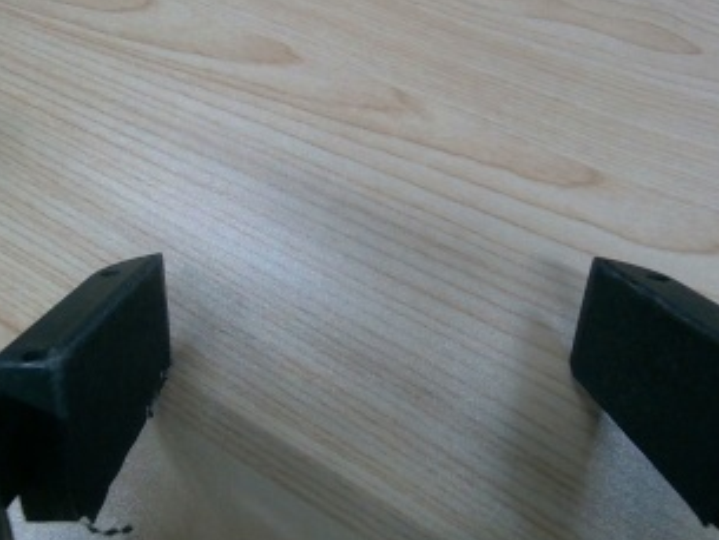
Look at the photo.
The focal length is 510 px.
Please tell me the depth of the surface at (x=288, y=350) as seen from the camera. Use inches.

4.1

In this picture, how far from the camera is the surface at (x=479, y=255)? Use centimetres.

11.5

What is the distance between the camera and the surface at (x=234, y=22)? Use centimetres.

14.4

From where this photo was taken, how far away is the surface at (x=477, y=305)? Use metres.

0.110

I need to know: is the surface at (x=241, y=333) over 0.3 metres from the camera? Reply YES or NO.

NO.

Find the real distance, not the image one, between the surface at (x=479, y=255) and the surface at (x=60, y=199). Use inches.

3.8

